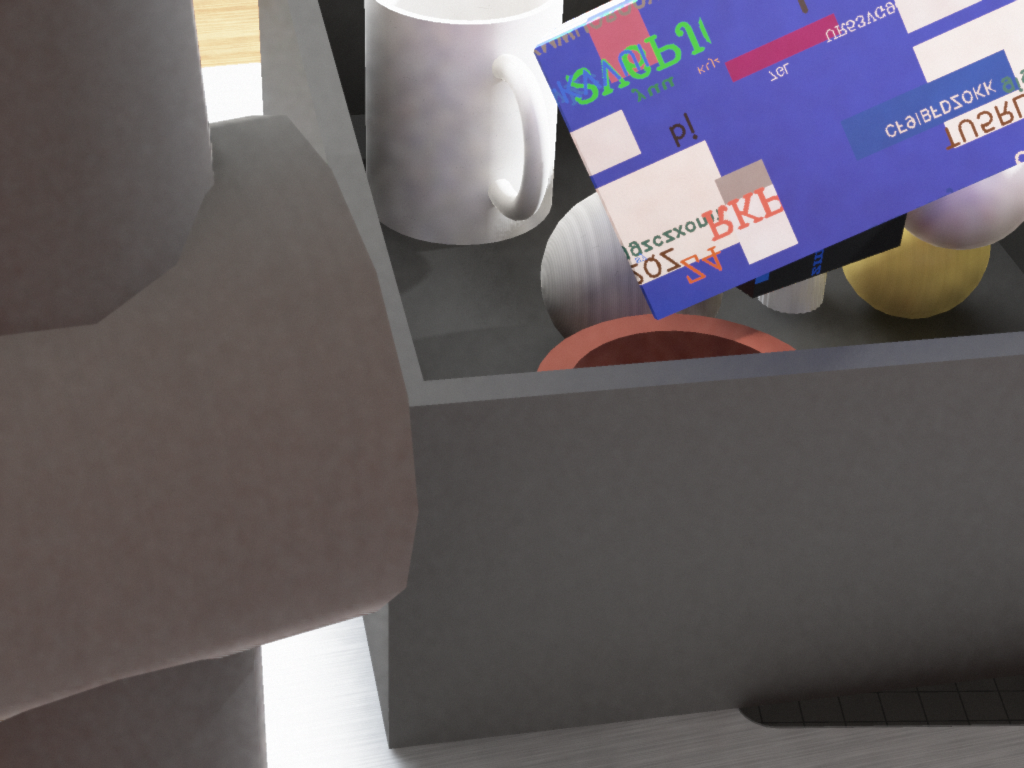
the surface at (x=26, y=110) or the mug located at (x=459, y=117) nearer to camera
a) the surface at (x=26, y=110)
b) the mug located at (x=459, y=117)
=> a) the surface at (x=26, y=110)
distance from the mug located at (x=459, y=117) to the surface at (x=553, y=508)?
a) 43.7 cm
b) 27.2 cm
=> b) 27.2 cm
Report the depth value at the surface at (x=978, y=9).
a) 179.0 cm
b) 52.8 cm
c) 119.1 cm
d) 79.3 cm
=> b) 52.8 cm
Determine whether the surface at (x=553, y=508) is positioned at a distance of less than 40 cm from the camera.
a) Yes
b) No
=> b) No
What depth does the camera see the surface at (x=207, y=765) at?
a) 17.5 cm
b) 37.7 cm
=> b) 37.7 cm
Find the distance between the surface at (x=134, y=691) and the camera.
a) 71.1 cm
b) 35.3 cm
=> b) 35.3 cm
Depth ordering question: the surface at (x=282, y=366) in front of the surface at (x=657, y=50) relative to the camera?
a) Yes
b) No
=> a) Yes
